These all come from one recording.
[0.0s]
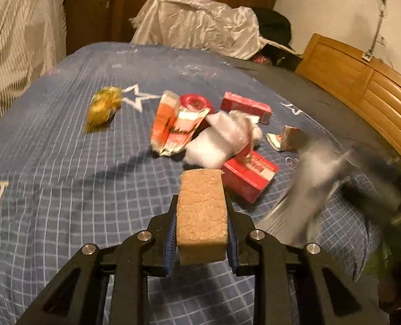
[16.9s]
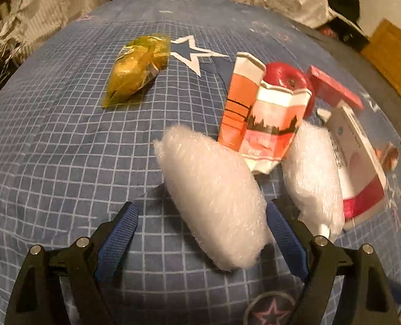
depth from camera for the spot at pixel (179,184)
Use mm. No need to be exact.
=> about 93 mm
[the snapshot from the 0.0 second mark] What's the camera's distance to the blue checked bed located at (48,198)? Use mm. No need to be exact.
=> about 147 mm
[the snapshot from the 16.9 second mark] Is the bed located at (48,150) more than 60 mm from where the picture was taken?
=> yes
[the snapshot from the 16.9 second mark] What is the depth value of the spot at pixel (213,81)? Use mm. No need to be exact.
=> about 211 mm
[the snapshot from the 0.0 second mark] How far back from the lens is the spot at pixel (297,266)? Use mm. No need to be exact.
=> about 63 mm
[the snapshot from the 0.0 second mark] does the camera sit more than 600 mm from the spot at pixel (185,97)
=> no
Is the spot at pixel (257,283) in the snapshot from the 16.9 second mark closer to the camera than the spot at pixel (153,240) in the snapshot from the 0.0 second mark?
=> no
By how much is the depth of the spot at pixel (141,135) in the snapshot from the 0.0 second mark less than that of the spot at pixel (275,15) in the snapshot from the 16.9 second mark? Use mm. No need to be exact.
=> 435 mm
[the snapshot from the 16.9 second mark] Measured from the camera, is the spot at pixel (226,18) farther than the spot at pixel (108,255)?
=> yes
